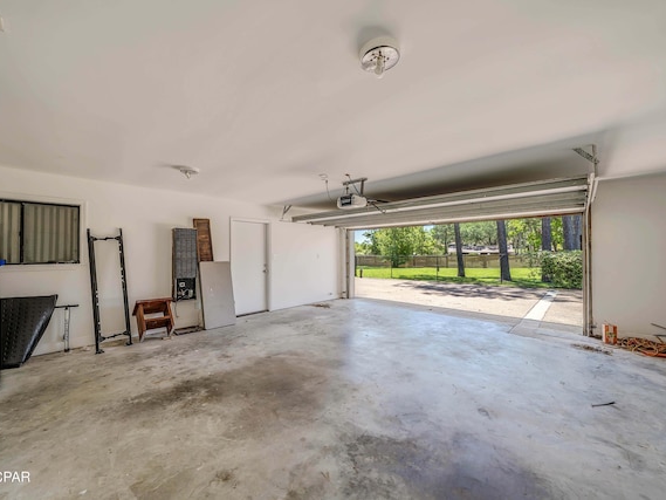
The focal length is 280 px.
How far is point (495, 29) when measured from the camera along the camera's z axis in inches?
59.8

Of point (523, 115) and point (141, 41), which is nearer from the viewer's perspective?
point (141, 41)

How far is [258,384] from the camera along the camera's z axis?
290 centimetres

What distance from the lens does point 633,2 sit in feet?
4.51

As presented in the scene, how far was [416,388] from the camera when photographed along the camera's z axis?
2.89 m

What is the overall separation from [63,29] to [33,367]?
3844 millimetres

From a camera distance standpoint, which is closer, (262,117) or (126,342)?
(262,117)

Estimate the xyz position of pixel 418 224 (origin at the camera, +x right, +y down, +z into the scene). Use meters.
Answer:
(1.96, -0.60, 6.69)

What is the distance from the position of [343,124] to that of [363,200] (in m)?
2.05

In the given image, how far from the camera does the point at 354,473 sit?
5.76 feet

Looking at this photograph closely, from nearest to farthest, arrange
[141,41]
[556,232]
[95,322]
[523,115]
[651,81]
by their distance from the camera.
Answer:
[141,41] → [651,81] → [523,115] → [95,322] → [556,232]

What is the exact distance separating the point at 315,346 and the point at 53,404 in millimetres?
2812

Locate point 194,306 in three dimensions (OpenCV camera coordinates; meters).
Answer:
(-2.62, 1.06, 5.25)

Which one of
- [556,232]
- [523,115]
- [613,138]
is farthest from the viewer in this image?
[556,232]

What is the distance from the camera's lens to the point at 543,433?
221 cm

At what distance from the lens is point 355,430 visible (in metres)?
2.18

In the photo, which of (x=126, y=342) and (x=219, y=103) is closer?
(x=219, y=103)

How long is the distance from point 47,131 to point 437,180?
4.74 meters

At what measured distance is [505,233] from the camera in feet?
43.7

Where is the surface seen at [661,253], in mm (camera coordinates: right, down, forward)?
(4629, 49, 4241)

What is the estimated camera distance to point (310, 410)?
96.0 inches

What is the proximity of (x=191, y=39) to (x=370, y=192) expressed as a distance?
4.14m

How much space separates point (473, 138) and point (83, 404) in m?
4.42
